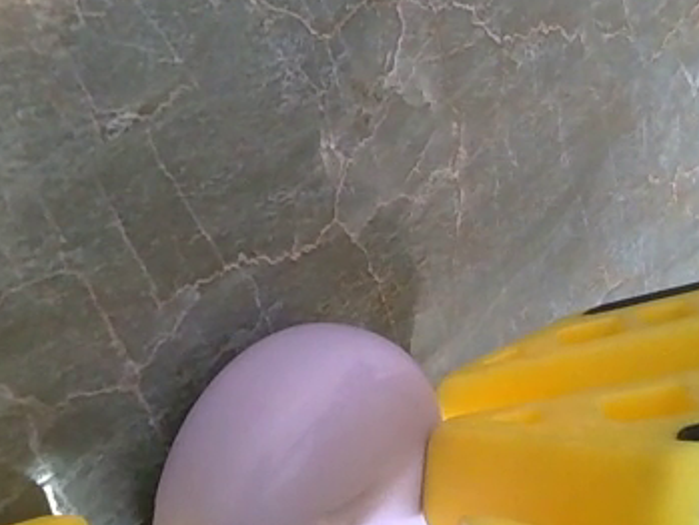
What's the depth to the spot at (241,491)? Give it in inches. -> 3.6 in
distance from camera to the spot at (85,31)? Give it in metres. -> 0.083 m
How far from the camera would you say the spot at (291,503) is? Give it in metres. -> 0.095 m
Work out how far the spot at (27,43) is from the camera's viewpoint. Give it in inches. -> 3.1 in
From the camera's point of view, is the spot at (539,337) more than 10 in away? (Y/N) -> N
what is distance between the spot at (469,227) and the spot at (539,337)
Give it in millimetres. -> 24 mm
